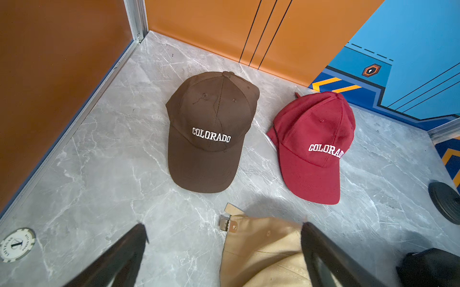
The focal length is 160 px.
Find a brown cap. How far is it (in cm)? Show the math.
Position in the image: (211, 106)
Opposite edges: (185, 188), (222, 72)
Apparent size = √((222 − 185)² + (188 − 72)²) = 122 px
Actual size ≈ 22.2 cm
Depth = focal length × actual size ÷ apparent size = 160 × 22.2 ÷ 122 = 29.1 cm
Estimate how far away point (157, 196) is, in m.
0.31
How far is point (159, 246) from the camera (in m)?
0.28
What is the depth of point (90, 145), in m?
0.32
